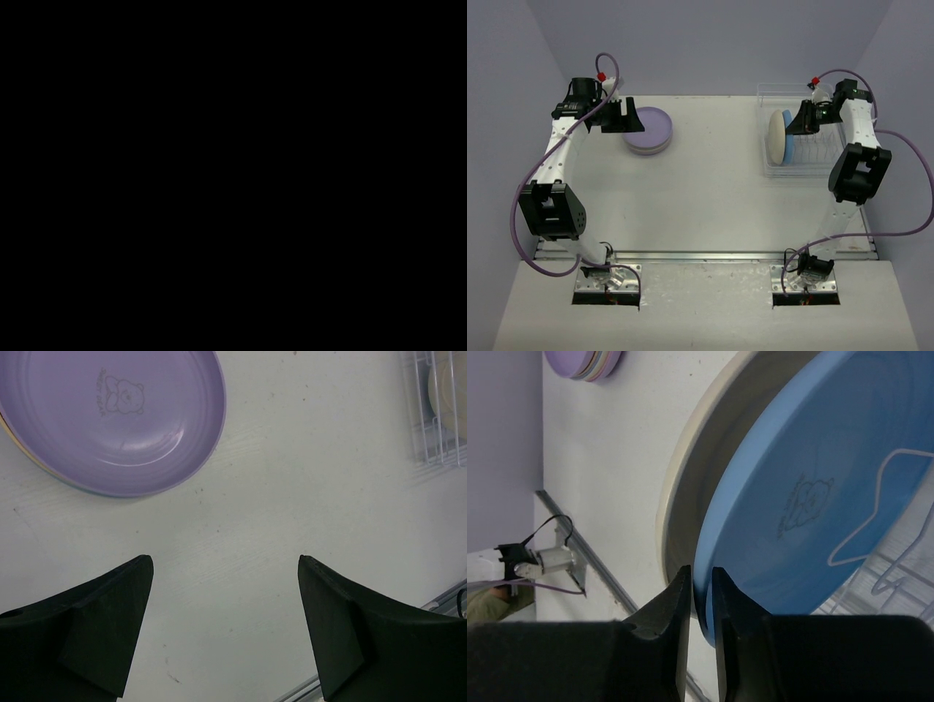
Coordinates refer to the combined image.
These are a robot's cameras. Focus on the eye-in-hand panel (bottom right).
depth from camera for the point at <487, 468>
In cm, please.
75.9
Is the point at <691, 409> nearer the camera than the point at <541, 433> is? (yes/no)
yes
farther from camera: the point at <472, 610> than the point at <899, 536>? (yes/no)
yes
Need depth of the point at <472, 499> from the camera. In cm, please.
77.8
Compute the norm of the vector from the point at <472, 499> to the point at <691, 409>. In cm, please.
74.5
